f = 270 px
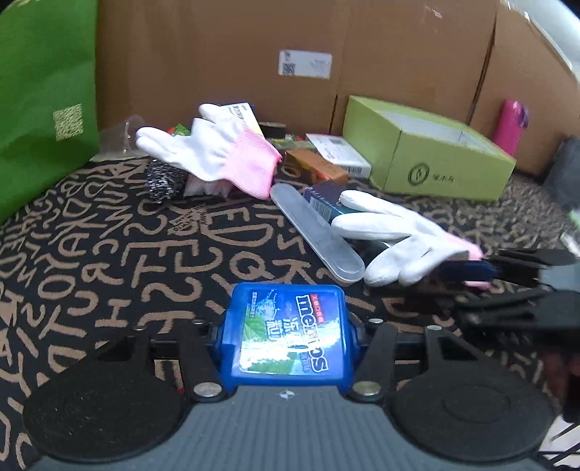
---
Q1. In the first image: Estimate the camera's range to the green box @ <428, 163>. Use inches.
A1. 12.0 in

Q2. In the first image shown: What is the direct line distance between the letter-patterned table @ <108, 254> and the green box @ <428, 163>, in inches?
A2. 14.7 in

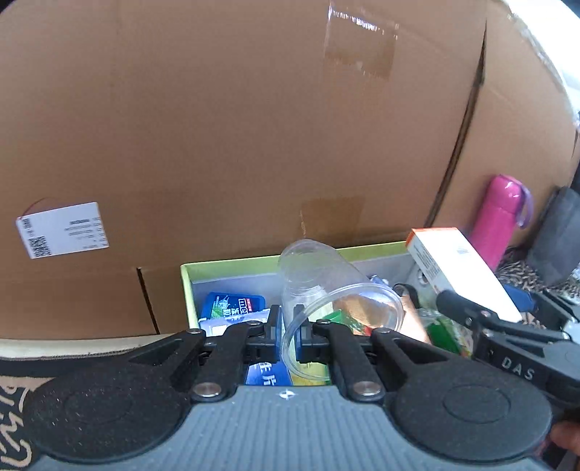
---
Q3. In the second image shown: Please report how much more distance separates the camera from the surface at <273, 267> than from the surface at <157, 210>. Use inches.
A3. 2.0 in

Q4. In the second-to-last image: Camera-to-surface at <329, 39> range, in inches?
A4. 12.3 in

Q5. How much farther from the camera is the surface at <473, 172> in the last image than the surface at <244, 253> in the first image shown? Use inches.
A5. 2.2 in

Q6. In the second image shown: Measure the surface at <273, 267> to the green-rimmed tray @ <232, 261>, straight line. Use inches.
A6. 1.5 in

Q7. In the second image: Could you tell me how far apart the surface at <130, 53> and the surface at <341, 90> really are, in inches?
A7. 6.2 in

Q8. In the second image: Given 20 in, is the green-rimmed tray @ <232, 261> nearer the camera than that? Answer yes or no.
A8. yes

